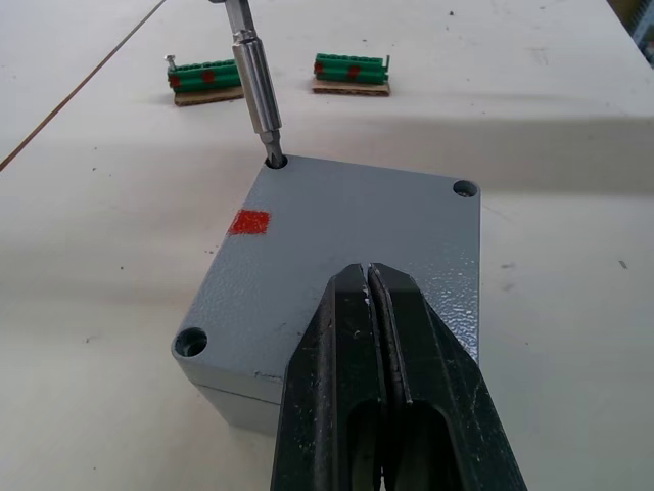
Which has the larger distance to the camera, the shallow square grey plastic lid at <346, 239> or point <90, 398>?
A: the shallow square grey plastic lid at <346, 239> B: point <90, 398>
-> B: point <90, 398>
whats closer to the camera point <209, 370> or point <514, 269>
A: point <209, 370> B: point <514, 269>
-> A: point <209, 370>
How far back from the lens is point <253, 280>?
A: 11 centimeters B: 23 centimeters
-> A: 11 centimeters
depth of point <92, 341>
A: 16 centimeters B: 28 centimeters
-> A: 16 centimeters
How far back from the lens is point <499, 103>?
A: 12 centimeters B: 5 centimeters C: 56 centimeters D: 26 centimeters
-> D: 26 centimeters
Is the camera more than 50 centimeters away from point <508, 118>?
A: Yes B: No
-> B: No
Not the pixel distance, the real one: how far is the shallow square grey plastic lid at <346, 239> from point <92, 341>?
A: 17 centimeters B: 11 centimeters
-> B: 11 centimeters
